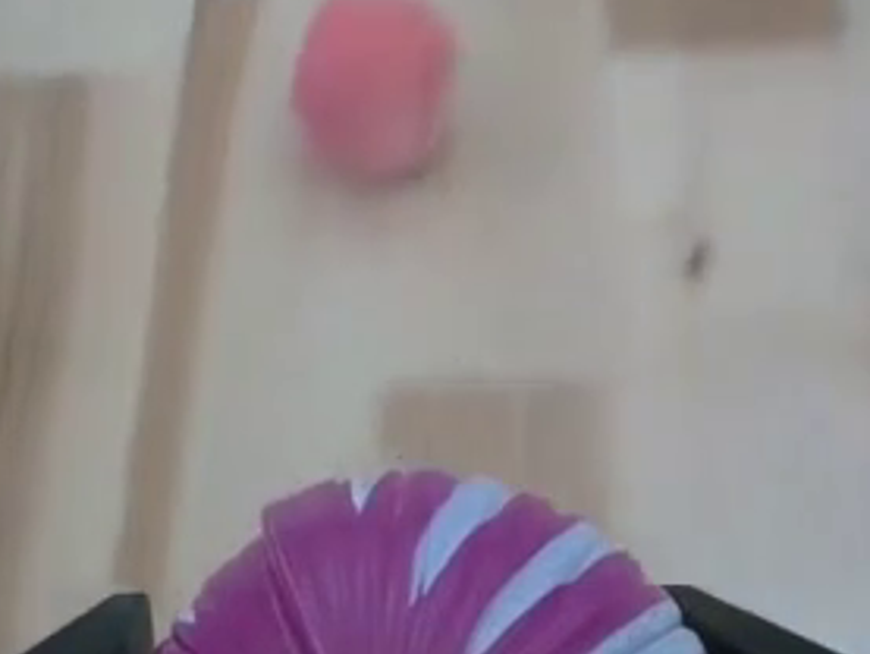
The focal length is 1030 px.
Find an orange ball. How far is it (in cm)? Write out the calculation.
Location: (375, 67)
Opposite edges: (293, 84), (450, 84)
Size in pixels = 450 - 293 = 157 px
Actual size: about 2.8 cm
Depth = focal length * actual size / size in pixels = 1030 * 2.8 / 157 = 18.4 cm
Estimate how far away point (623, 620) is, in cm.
7.9
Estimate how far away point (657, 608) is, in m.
0.082
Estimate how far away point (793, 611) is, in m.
0.155
